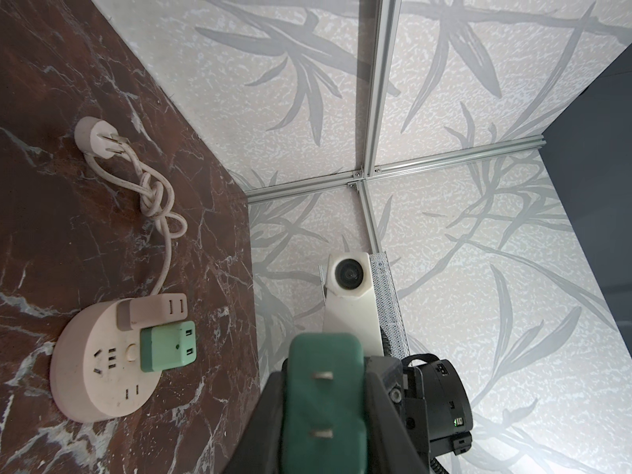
Prompt: Who's closer to the camera, the plug at (324, 394) or the green adapter at (168, 347)?
Response: plug

Prompt: Is the round strip at (104, 369) located more distant from the camera compared to the point at (354, 372)? Write 1 for yes and 0 for no.
Response: 1

Prompt: Where along the depth axis is the point at (130, 284), counting from the camera? Answer in inches.
Response: 13

Prompt: How far is the point at (259, 132) from where the picture was taken? Answer in inches.
Response: 25

Prompt: Which is closer to where the photo was taken from, the point at (241, 268) or the point at (330, 54)?
Response: point at (330, 54)

Prompt: how far is it the point at (241, 268) to the plug at (324, 394)
Answer in inches.
Response: 24

Prompt: Judging from the image, how far is the round strip at (104, 369) from the green adapter at (168, 347)? Answer in inches.
Response: 2

